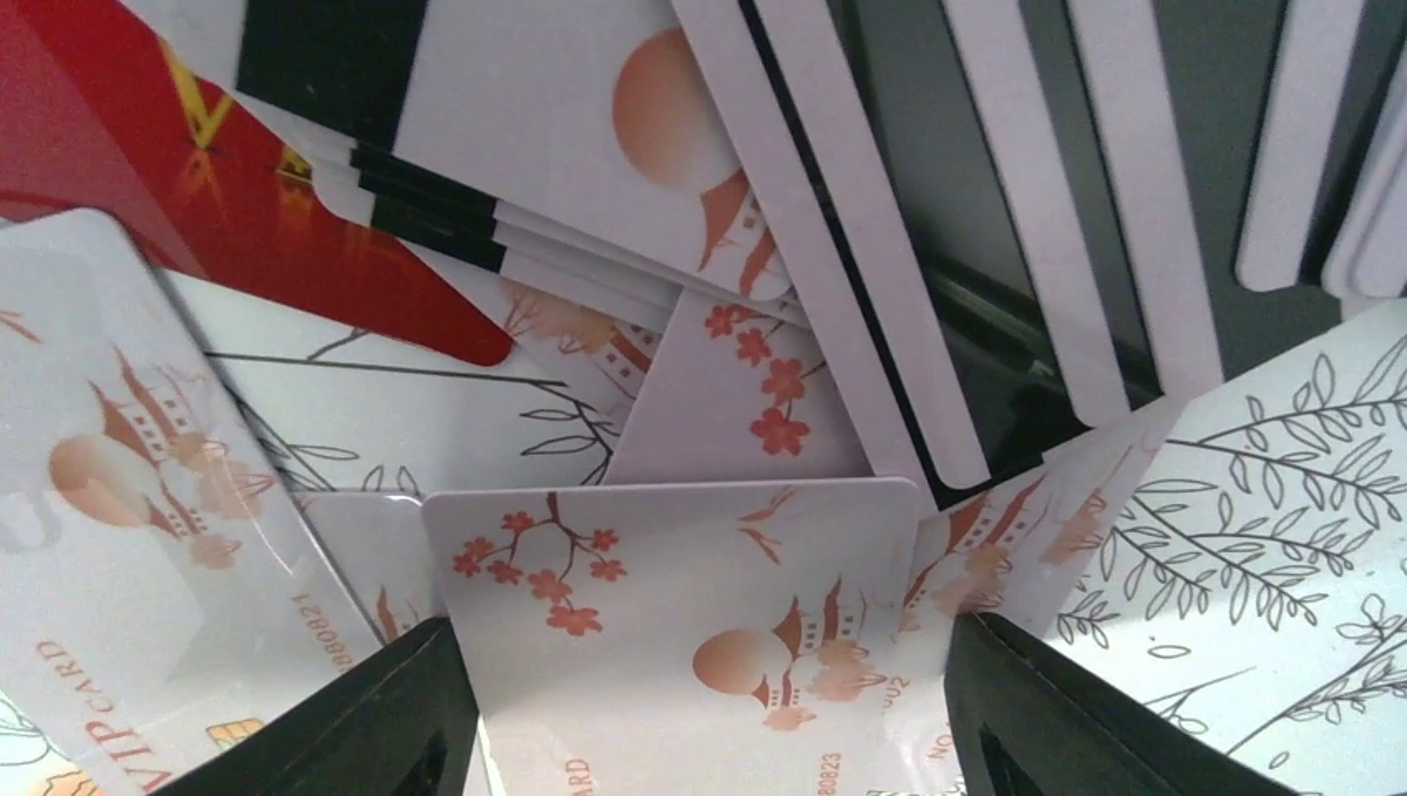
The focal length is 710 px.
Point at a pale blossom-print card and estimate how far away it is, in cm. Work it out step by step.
Location: (676, 612)
Endpoints: (462, 649), (894, 635)
Span in pixels = sqrt((894 - 462)^2 + (649 - 635)^2) = 432 px
Real span ≈ 5.6 cm
Distance = focal length * real span / span in pixels = 710 * 5.6 / 432 = 9.2 cm
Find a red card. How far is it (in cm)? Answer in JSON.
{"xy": [130, 141], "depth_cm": 6.6}
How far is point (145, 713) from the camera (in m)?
0.101
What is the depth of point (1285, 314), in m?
0.071
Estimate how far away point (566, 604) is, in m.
0.088
